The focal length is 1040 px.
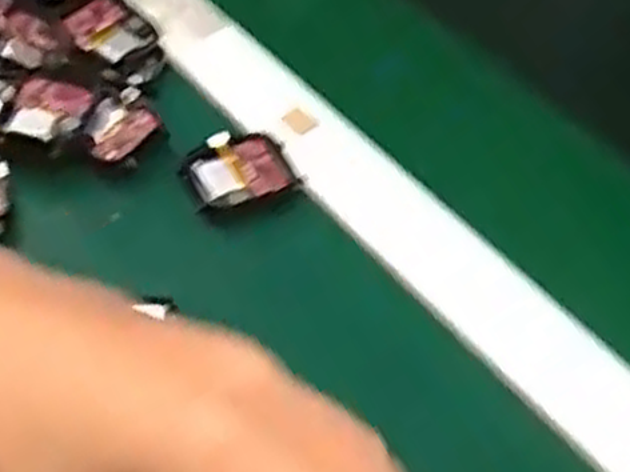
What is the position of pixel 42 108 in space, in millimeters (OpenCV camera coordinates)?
(-116, -54, 434)

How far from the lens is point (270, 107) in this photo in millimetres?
472

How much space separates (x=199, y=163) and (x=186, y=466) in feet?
0.64

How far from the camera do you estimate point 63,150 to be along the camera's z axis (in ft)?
1.41

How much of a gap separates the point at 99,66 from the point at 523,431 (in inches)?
9.37

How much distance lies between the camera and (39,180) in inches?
16.55

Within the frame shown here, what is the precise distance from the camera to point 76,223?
1.365 ft

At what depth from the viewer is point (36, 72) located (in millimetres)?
448

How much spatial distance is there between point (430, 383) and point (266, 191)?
4.26 inches

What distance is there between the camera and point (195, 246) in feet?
1.38

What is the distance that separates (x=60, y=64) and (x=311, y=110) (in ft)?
0.38

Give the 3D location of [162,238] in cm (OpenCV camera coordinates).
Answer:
(-6.2, 0.0, 41.9)

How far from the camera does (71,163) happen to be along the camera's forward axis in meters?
0.43

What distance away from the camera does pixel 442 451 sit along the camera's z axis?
1.207 ft

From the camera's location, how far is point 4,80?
45.2 centimetres

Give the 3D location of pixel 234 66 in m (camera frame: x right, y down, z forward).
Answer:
(-0.039, -0.081, 0.486)

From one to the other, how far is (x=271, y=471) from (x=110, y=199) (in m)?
0.19
